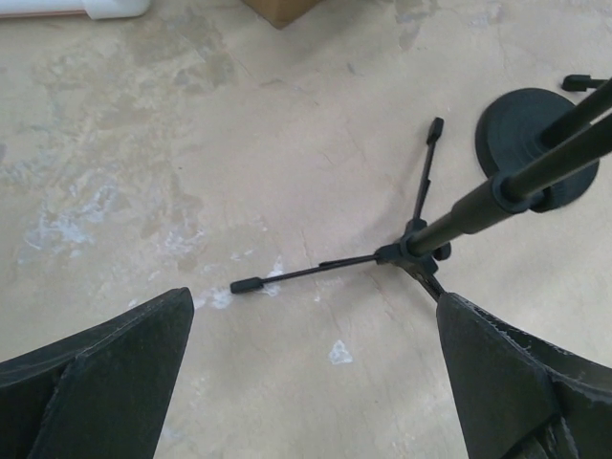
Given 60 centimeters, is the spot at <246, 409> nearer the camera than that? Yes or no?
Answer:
yes
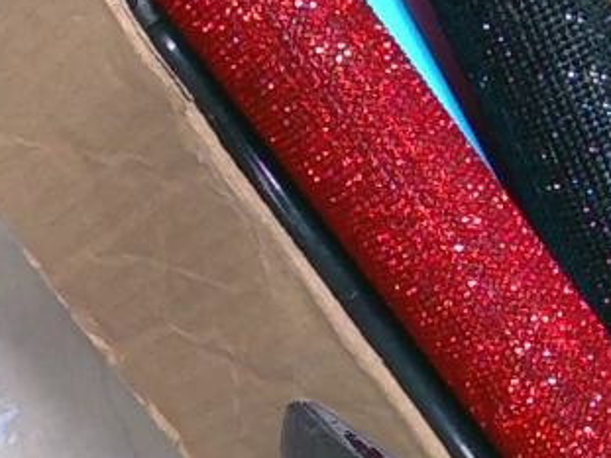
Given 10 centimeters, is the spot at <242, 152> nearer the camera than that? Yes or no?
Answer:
no
